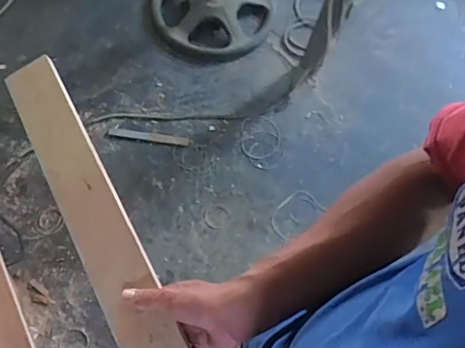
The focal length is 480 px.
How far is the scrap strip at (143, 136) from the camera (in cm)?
165.5
